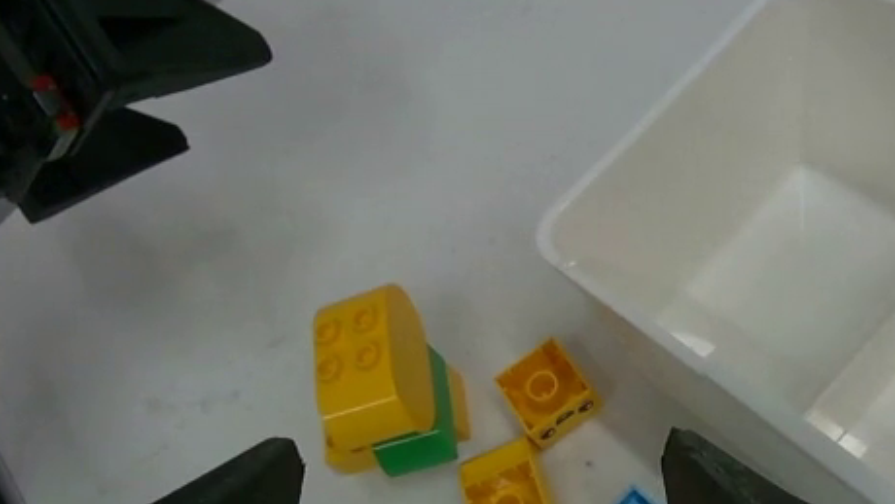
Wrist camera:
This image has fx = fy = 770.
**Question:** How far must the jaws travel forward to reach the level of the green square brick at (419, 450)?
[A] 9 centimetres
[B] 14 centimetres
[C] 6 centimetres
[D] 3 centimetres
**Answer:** [A] 9 centimetres

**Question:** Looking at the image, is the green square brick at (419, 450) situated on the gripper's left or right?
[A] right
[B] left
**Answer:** [B] left

